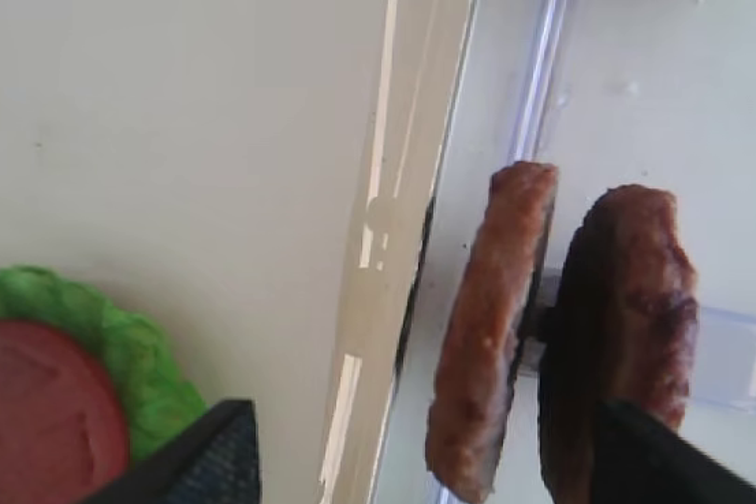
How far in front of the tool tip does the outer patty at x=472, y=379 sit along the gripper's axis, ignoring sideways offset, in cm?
1.7 cm
